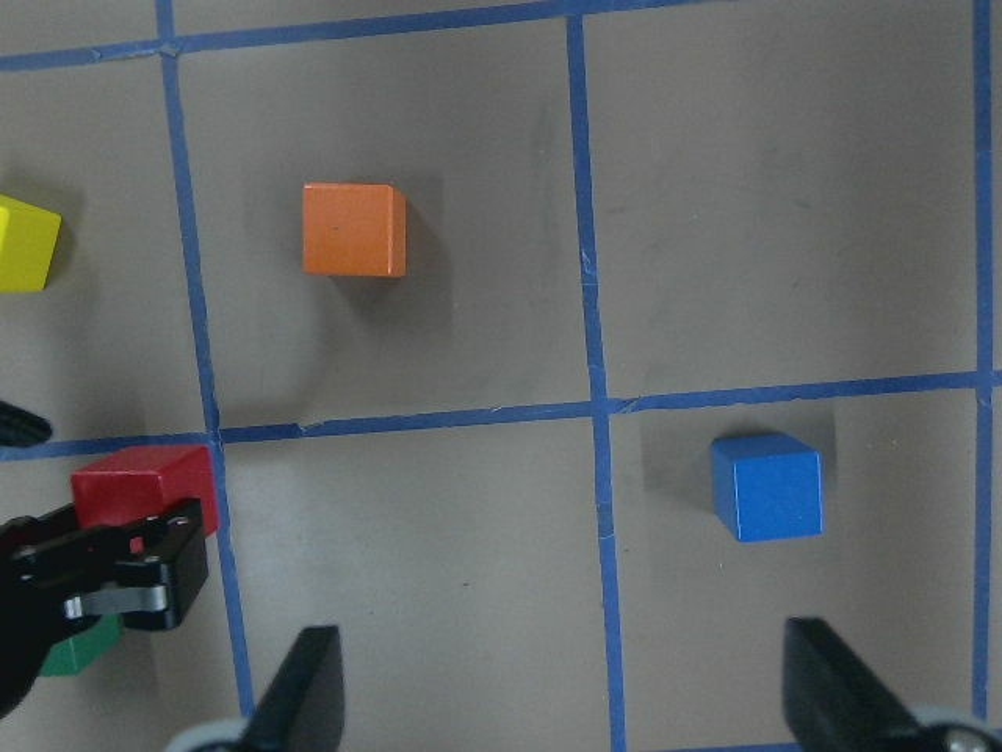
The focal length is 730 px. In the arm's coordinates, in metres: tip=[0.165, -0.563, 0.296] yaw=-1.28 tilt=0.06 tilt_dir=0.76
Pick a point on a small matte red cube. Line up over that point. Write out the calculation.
Small matte red cube: at (141, 481)
Going straight down, the gripper lands at: (537, 438)
Offset right in the picture ≈ -0.192 m
Offset up in the picture ≈ -0.001 m
Picture right, in the arm's axes = (cos(yaw), sin(yaw)) = (cos(-1.28), sin(-1.28)) = (0.287, -0.958)
Picture up, in the arm's axes = (-sin(yaw), cos(yaw)) = (0.958, 0.287)
Move = offset right × picture right + offset up × picture up = -0.192 × (0.287, -0.958) + (-0.001) × (0.958, 0.287) = (-0.056, 0.184) m
Target = tip + move = (0.165, -0.563) + (-0.056, 0.184) = (0.109, -0.379) m
Distance to move = √((-0.056)² + 0.184²) = 0.192 m
Lined up to begin with (within 0.02 m)? 0.192 ≥ 0.02, so no
